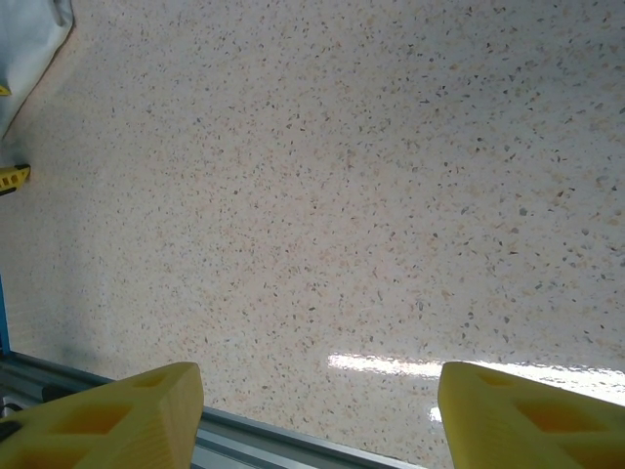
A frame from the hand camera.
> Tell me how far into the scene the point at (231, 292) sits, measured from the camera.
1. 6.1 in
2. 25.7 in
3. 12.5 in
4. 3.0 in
3. 12.5 in
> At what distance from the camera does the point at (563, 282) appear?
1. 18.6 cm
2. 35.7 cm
1. 18.6 cm
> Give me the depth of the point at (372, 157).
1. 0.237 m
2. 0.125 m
1. 0.237 m
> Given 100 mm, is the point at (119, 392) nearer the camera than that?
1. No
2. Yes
2. Yes
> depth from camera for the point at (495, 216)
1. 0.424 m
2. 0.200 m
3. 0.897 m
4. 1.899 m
2. 0.200 m
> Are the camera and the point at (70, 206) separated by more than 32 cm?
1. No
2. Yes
2. Yes
